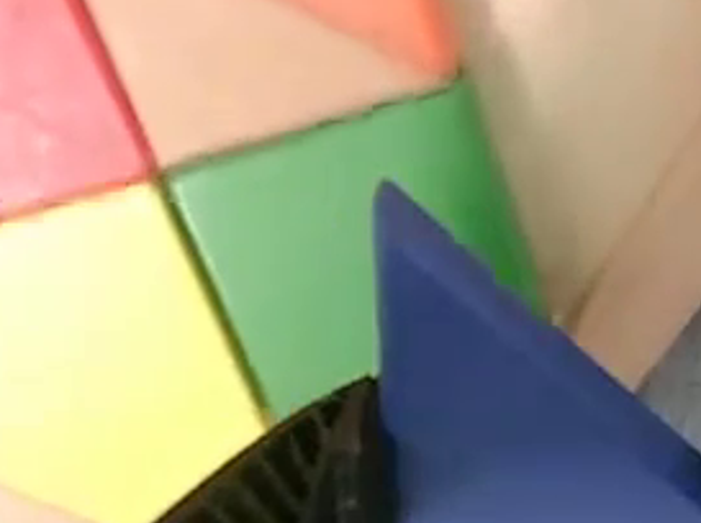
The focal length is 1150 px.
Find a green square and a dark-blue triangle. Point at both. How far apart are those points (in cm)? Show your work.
Green square: at (276, 216), depth ≈ 13.3 cm
Dark-blue triangle: at (550, 493), depth ≈ 12.1 cm
Difference in the image plane ≈ 4.3 cm
Depth difference = 13.3 − 12.1 = 1.2 cm
Straight-line distance = √(difference in the image plane² + depth difference²) = √(4.3² + 1.2²) = 4.5 cm
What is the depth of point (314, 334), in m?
0.140
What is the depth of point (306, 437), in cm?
11.8
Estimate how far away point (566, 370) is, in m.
0.113
